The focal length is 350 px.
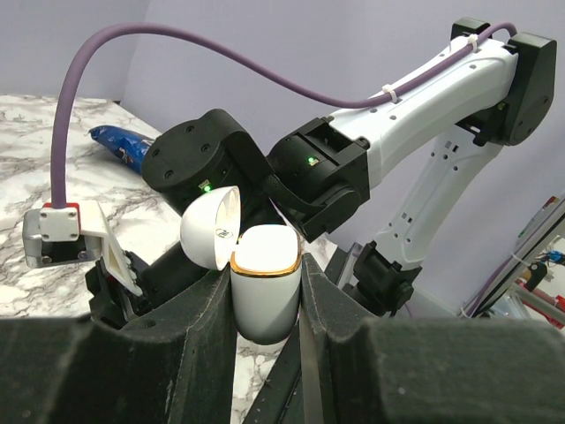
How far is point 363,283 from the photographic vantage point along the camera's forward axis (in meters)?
0.519

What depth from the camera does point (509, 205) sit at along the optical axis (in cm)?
70.3

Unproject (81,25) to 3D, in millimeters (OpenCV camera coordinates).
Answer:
(-436, -410, 734)

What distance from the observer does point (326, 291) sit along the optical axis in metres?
0.099

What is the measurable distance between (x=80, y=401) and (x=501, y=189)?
0.812m

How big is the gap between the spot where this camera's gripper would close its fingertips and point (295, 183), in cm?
13.1

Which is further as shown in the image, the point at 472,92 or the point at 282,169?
the point at 472,92

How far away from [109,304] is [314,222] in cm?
15.3

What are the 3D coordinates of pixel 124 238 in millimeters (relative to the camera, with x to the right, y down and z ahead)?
(-226, 31, 483)

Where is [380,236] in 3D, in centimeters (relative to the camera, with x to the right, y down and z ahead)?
(13.5, 2.8, 48.5)

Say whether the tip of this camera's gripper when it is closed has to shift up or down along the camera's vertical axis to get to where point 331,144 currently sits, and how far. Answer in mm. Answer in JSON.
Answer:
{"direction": "up", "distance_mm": 78}

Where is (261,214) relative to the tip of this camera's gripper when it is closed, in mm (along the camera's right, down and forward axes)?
(-11, -20, 115)

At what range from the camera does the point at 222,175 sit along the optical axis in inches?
8.46

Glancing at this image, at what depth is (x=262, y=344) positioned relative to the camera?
10.9cm

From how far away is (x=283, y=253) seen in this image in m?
0.110

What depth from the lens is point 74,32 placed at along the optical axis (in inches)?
28.71

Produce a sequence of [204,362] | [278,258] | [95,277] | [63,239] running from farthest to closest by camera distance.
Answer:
[95,277], [63,239], [278,258], [204,362]

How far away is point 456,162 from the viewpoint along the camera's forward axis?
15.64 inches

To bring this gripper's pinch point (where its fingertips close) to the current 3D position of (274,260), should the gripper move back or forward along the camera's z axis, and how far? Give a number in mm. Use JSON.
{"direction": "back", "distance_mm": 43}

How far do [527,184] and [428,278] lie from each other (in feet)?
0.930

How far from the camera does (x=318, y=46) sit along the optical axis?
748mm

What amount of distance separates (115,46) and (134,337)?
990 millimetres

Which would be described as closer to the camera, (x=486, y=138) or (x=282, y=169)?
(x=282, y=169)

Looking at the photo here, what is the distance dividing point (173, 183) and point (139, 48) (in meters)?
0.869

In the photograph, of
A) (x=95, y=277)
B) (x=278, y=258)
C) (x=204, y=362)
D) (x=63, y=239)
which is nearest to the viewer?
(x=204, y=362)

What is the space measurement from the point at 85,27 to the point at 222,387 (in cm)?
89.6

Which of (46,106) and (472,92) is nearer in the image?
(472,92)
